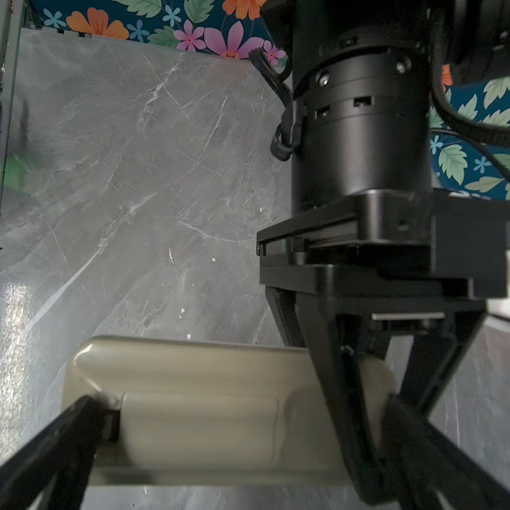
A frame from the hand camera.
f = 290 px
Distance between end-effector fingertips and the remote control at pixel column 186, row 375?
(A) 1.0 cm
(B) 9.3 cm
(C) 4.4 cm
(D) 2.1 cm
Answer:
(D) 2.1 cm
